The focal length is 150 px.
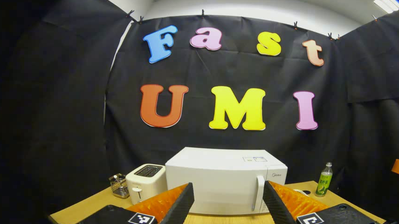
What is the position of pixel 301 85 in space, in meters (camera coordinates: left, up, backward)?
(-0.698, 0.226, -0.844)

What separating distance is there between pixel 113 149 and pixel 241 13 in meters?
1.57

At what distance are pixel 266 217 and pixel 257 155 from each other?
31.2 centimetres

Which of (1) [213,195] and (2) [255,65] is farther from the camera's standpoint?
(2) [255,65]

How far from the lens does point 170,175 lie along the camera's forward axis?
44.7 cm

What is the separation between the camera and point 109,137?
0.88 meters

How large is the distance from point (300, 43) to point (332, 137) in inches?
34.57

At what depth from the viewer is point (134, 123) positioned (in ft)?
2.96

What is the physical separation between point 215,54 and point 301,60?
65.5 cm

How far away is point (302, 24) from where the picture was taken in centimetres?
91.1

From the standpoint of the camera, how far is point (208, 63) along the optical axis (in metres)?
0.95

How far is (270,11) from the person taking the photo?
3.249ft

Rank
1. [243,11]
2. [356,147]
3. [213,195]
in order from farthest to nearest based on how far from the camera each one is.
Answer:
[243,11], [356,147], [213,195]

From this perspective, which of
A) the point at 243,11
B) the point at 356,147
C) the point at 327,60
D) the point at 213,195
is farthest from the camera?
the point at 243,11

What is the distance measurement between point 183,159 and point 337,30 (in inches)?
72.39

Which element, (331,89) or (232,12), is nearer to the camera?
(331,89)

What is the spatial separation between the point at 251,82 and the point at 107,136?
3.442 ft

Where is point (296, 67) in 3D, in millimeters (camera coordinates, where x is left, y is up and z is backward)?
(-679, 387, -865)

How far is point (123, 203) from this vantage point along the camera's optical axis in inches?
18.51

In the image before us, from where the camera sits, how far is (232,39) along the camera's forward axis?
0.96 m

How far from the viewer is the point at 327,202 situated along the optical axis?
0.36m

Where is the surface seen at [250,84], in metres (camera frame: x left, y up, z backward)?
(-0.321, 0.205, -0.901)
